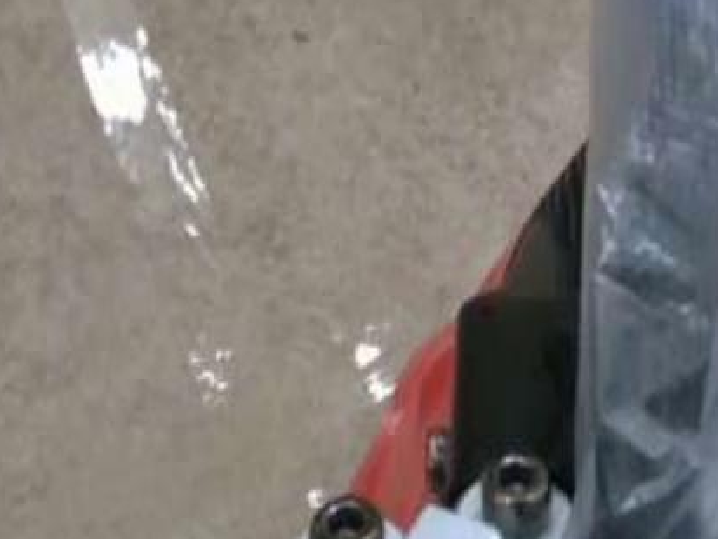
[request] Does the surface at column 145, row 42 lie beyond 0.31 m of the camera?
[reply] yes
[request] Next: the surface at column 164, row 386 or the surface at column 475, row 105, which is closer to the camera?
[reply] the surface at column 164, row 386
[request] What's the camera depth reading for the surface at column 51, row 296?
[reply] approx. 0.516 m
